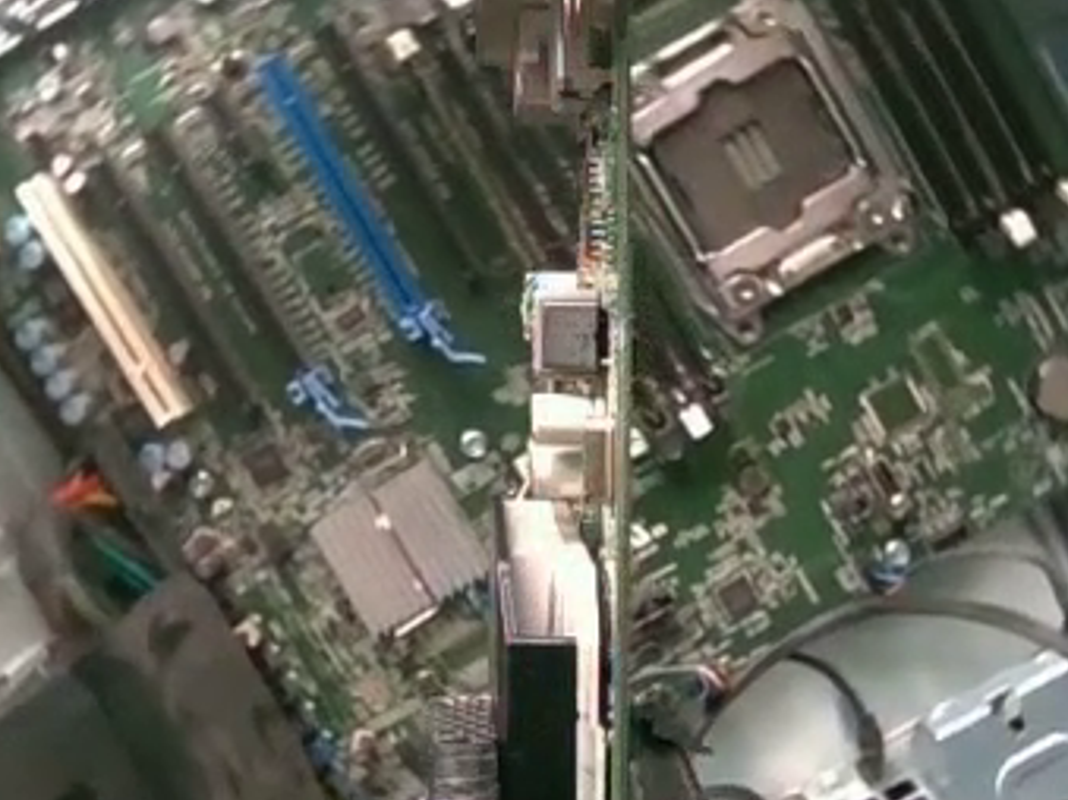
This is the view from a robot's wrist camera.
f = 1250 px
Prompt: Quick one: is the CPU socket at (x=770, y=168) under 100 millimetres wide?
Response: Yes

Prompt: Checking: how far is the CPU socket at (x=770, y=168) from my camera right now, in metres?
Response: 0.388 metres

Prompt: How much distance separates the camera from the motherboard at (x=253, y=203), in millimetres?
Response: 392 millimetres

